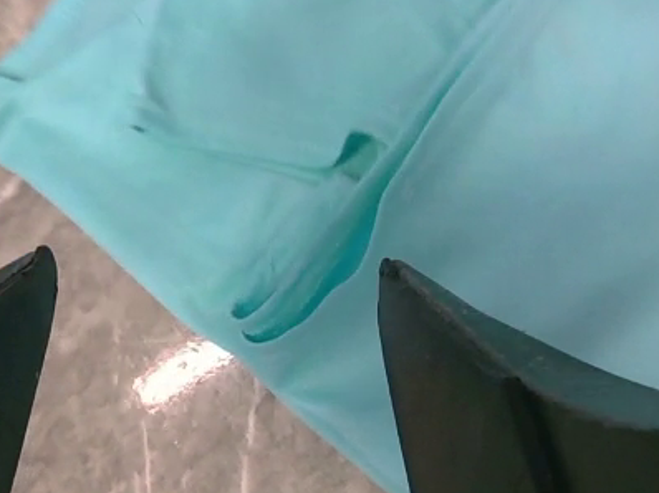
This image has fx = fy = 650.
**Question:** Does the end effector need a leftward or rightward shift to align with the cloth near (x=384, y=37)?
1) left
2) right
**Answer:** 2

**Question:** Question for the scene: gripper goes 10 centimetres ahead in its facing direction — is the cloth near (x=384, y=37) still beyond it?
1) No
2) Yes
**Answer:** 2

